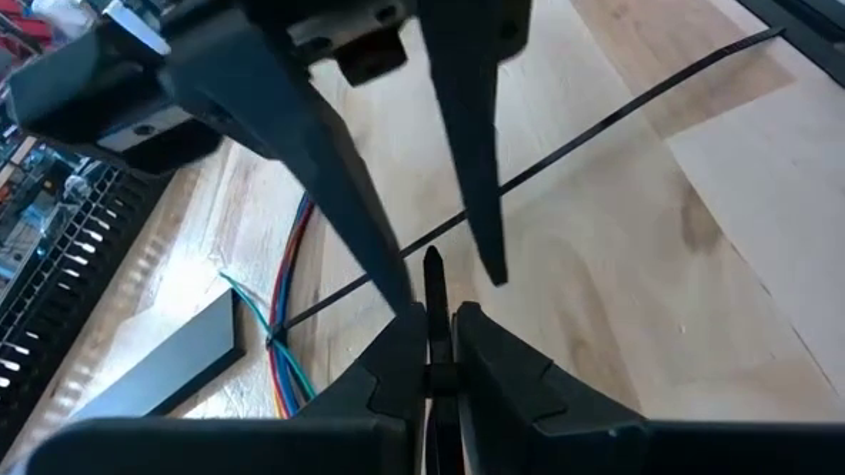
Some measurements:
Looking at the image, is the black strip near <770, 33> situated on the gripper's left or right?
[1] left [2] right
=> [2]
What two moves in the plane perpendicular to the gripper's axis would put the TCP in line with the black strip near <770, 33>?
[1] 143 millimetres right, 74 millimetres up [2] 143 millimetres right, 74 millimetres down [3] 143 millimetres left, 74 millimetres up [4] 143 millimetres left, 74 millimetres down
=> [1]
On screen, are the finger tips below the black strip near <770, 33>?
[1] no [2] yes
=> [2]
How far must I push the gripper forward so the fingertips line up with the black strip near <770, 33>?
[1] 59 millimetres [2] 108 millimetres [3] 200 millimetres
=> [2]
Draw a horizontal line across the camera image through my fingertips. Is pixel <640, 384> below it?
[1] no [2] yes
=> [2]
